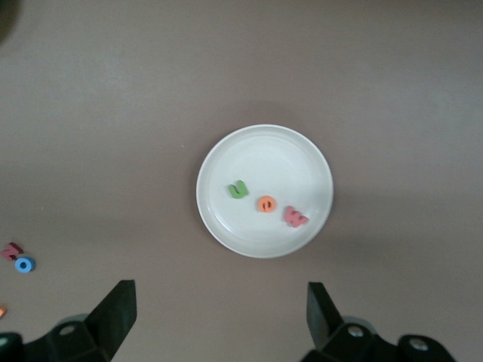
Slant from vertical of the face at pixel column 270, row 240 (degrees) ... 76
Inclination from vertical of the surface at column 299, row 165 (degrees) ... 79
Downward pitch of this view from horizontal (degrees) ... 80
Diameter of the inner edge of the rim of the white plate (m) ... 0.186
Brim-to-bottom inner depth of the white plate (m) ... 0.017
